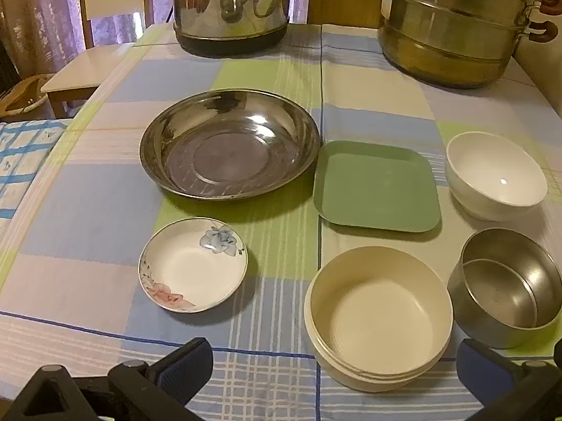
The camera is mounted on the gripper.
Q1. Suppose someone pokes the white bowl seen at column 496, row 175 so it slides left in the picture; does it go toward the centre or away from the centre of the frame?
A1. toward the centre

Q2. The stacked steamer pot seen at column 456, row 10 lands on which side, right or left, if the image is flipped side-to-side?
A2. left

